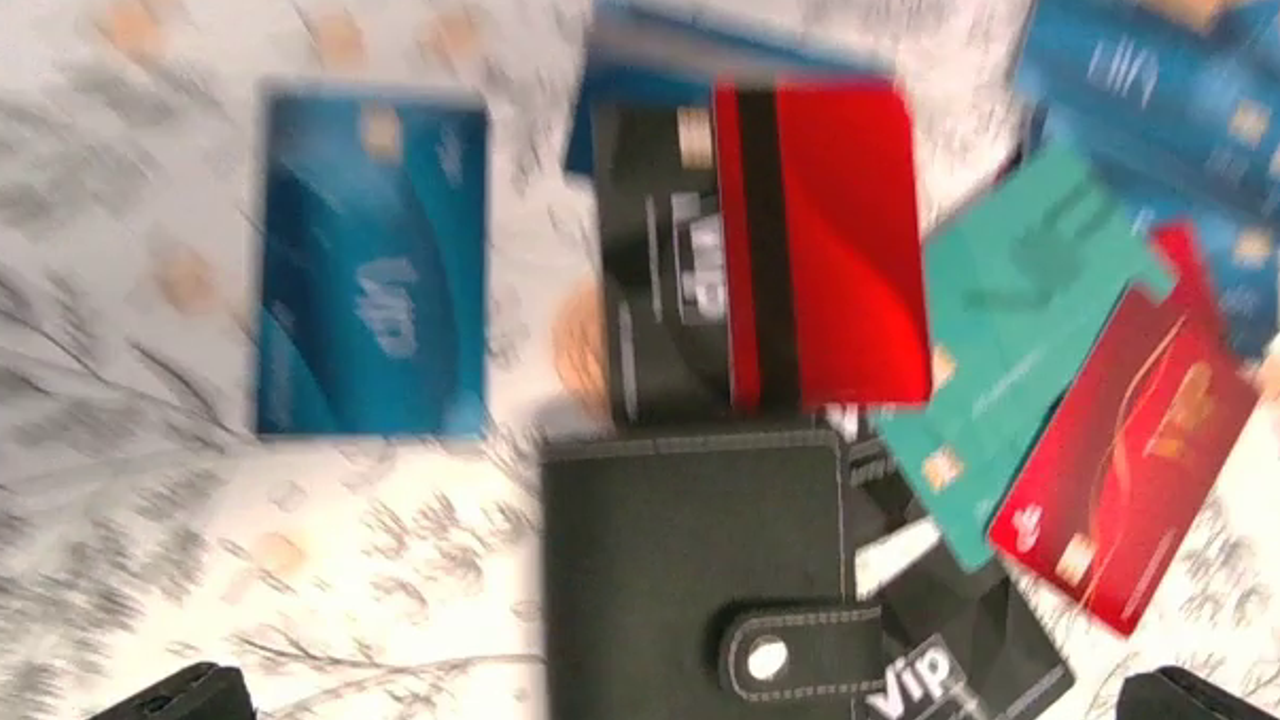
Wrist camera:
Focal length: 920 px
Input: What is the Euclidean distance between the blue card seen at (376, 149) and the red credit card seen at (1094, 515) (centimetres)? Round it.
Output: Approximately 21 cm.
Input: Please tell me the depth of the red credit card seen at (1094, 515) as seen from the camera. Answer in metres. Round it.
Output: Approximately 0.25 m.
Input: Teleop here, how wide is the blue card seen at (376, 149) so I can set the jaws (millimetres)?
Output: Approximately 51 mm.
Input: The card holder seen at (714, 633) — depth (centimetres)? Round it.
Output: Approximately 21 cm.
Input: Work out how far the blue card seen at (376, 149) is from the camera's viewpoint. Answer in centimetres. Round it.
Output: Approximately 22 cm.
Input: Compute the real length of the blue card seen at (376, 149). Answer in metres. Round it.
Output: Approximately 0.09 m.
